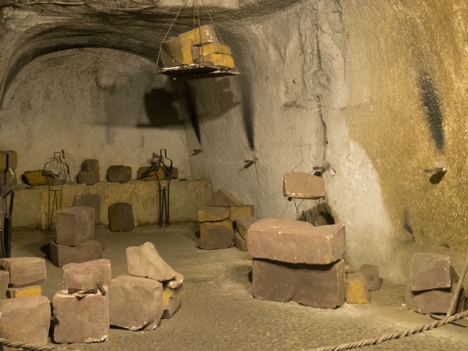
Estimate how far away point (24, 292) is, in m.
4.438
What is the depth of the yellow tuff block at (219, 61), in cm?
572.7
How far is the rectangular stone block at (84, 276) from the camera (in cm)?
449.2
